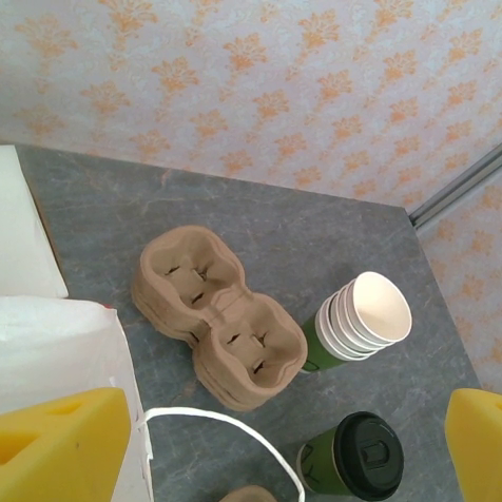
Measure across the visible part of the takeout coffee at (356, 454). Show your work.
Real size ≈ 12.4 cm
Endpoints: (302, 446), (403, 462)
Apparent size = √((403 − 302)² + (462 − 446)²) = 102 px
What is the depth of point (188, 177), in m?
0.665
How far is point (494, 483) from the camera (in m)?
0.074
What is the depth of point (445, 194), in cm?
90.0
